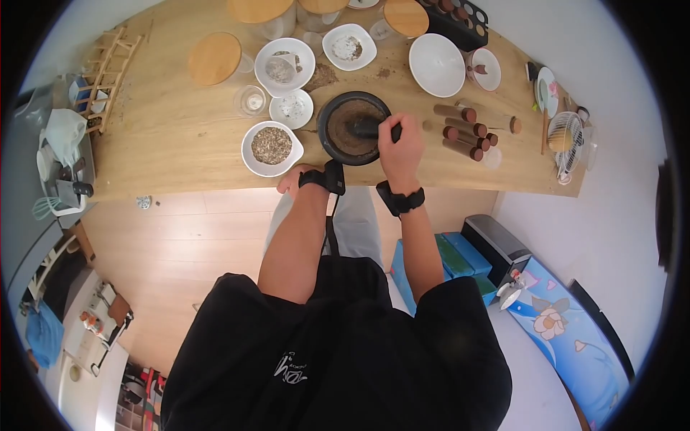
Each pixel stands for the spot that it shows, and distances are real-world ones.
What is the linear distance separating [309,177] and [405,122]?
20.5 cm

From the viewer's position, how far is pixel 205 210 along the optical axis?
1299 millimetres

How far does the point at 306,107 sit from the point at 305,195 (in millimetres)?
189

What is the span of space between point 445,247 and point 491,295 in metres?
0.555

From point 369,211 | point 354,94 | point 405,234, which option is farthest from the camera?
point 369,211

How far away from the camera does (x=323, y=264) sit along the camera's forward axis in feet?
1.573

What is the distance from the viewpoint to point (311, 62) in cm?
34.1

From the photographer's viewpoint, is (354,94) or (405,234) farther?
(405,234)

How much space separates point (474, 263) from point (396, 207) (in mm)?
1397

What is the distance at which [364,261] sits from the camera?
537 mm

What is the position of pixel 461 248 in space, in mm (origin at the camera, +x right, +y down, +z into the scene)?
(1019, 272, 1568)

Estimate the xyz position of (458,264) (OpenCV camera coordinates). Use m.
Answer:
(0.890, 0.358, 1.398)

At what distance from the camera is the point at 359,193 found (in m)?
0.821

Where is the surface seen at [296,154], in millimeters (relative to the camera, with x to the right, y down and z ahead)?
(-77, -120, 418)

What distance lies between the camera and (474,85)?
1.437ft

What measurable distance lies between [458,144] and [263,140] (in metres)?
0.453

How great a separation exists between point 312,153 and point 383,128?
187 millimetres

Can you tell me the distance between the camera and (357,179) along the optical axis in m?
0.527

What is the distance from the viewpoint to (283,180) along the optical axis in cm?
47.1

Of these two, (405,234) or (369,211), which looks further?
(369,211)

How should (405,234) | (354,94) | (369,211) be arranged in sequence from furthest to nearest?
(369,211)
(405,234)
(354,94)

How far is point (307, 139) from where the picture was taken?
45.2 cm

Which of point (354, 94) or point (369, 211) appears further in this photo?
point (369, 211)
